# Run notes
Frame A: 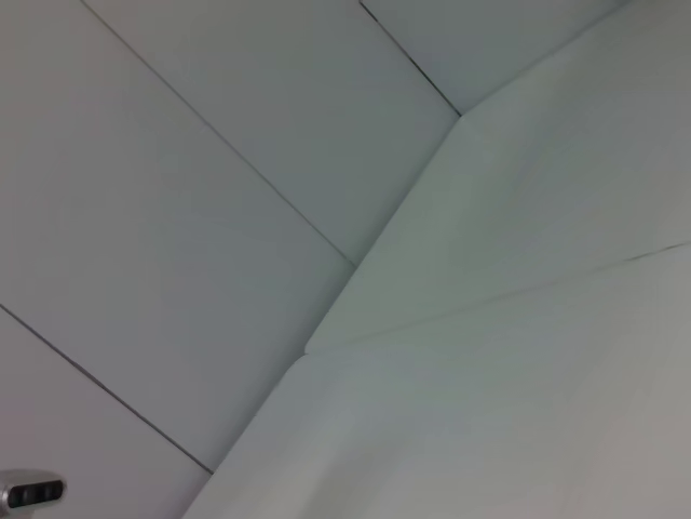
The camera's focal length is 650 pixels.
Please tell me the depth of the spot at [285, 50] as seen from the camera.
I'd estimate 43.7 inches.
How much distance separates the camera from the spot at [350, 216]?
44.1 inches.
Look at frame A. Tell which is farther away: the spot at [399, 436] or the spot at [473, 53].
That would be the spot at [473, 53].
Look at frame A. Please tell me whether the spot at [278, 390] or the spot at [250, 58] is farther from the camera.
The spot at [250, 58] is further away.
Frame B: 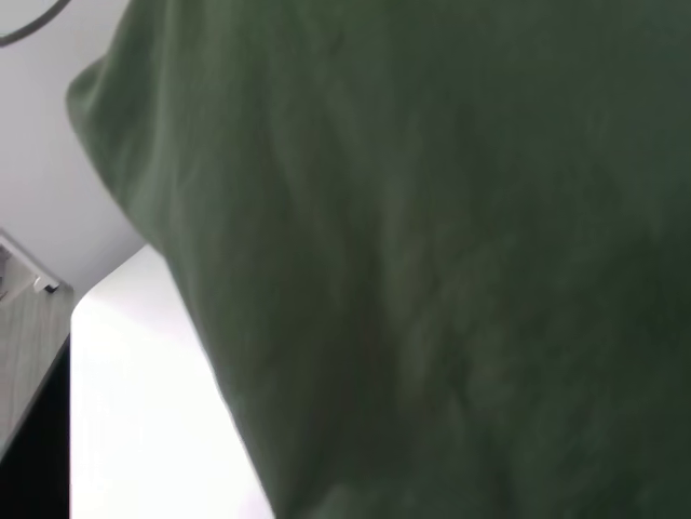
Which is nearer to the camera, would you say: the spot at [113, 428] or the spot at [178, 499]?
Closer: the spot at [178, 499]
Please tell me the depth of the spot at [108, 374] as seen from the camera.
I'd say 20.6 inches.
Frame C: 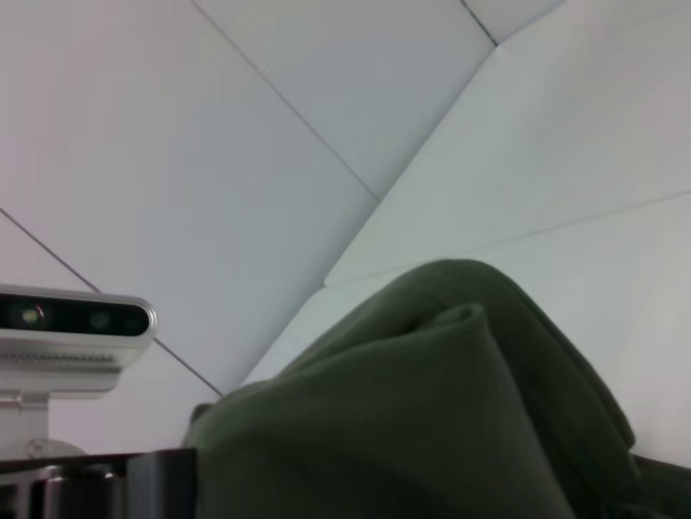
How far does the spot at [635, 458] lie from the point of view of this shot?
12.3 inches.
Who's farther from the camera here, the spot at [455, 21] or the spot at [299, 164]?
I think the spot at [455, 21].
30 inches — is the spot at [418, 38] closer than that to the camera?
no
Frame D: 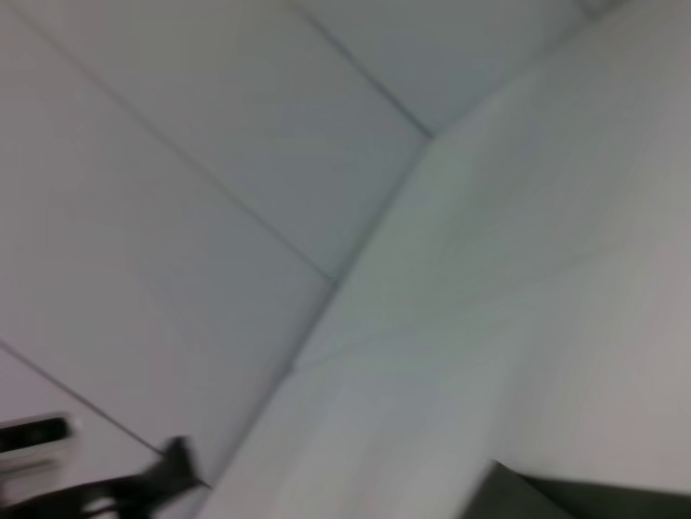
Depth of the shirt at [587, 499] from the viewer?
14.1 inches from the camera.
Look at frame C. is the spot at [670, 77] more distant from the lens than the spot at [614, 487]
yes
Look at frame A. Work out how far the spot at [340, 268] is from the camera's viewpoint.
42.9 inches.
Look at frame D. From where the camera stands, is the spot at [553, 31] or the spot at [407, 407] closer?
The spot at [407, 407] is closest.
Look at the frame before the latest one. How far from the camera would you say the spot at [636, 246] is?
17.6 inches.
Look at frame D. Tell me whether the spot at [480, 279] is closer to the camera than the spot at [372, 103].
yes
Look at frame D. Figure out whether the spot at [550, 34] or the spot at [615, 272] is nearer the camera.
The spot at [615, 272], I think.
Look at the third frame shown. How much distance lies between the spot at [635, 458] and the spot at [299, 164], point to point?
About 29.9 inches apart.
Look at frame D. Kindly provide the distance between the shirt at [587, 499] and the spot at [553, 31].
About 34.8 inches, straight-line.
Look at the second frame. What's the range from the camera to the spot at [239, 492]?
Roughly 13.6 inches.
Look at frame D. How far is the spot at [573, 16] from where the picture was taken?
Close to 40.5 inches.
